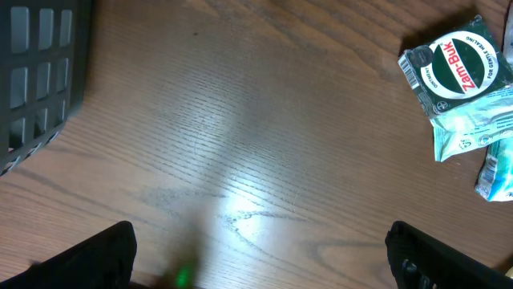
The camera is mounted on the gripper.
[request] tcp to the teal packet at <494, 187> along the approach axis, how far
Measure in cm.
[reply] 14.8 centimetres.
[request] Which way, and how far, should the hand shift sideways to be centered on the teal packet at <494, 187> in cm?
[reply] Right 24.2 centimetres.
